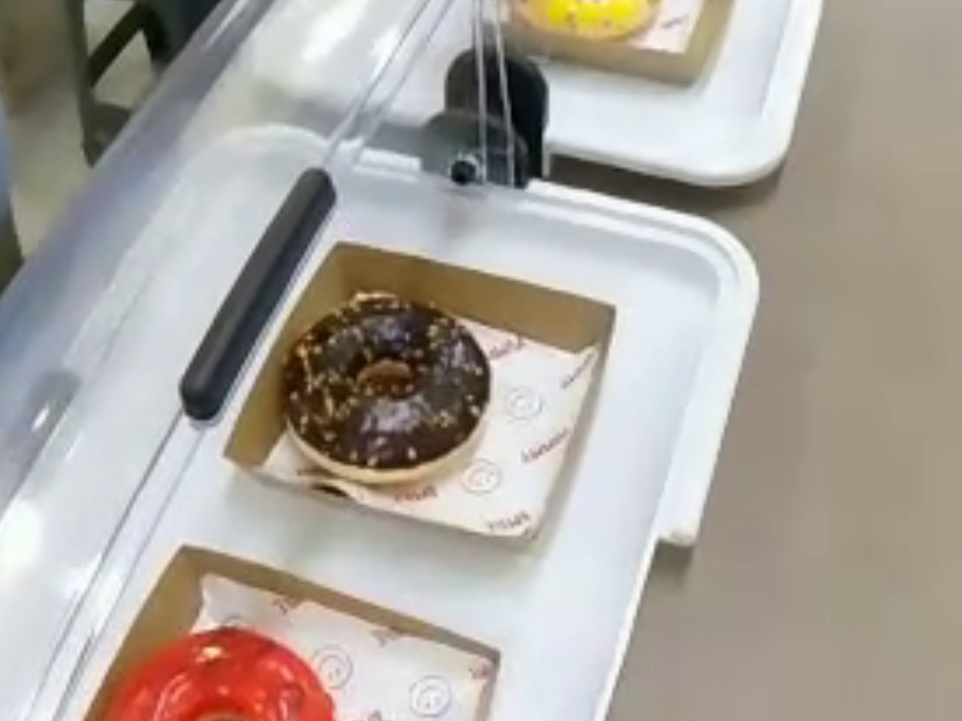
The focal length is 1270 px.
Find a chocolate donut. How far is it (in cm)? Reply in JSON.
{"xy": [386, 390], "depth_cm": 54.4}
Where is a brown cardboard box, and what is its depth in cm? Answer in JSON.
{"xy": [166, 617], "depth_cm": 48.0}
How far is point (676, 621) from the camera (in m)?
0.525
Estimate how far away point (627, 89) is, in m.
0.706
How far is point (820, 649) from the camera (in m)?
0.522
